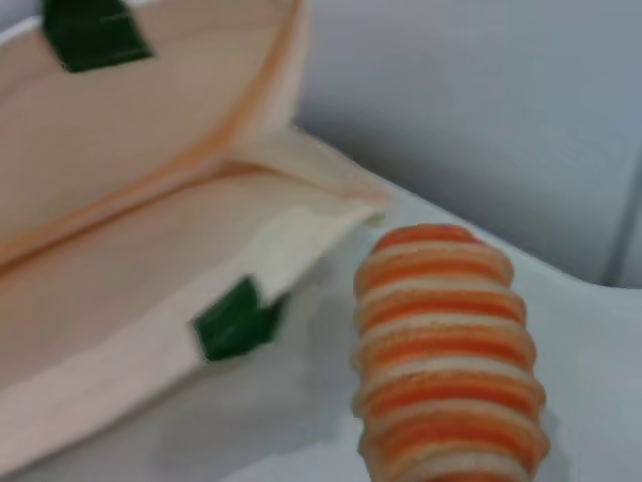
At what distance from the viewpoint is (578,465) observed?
29.1 cm

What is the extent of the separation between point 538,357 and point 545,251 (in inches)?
4.31

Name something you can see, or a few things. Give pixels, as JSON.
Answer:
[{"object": "handbag", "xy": [150, 201]}, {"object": "bread", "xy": [446, 350]}]

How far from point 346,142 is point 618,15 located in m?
0.261

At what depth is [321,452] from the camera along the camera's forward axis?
0.318m

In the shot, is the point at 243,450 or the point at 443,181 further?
the point at 443,181

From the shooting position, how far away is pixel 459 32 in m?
0.366

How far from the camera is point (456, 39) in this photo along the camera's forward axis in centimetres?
37.1

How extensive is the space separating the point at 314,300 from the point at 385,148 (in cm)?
15.9

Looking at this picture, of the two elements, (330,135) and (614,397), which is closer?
(614,397)

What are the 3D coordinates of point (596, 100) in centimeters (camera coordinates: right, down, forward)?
(14.3, -7.5, 32.6)

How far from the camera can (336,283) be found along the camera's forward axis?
15.59 inches

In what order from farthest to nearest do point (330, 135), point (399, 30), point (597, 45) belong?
1. point (330, 135)
2. point (399, 30)
3. point (597, 45)

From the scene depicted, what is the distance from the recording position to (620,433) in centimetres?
29.8

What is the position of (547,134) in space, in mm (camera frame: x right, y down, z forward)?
(130, -64, 363)

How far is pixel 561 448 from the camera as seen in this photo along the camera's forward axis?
298 mm

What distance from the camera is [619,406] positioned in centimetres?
30.8

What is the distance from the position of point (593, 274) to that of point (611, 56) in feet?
0.495
